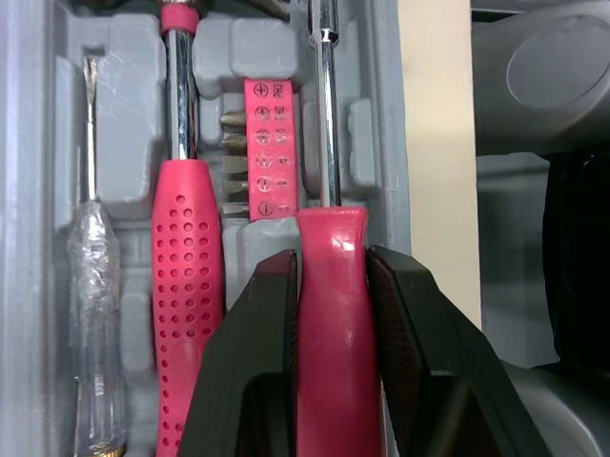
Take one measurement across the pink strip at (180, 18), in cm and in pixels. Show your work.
Physical span ≈ 1.2 cm
Edge pixels: (161, 18), (198, 19)
Span in the image = √((198 - 161)² + (19 - 18)²) = 37 px
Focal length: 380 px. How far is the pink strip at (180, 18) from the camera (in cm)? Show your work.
Depth = focal length · physical span / span in the image = 380 · 1.2 / 37 = 12.3 cm
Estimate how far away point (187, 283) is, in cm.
11.6
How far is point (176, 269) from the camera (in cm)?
11.6
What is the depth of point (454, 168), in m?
0.150
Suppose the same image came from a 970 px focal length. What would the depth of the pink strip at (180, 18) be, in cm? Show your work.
Depth = focal length · physical span / span in the image = 970 · 1.2 / 37 = 31.5 cm
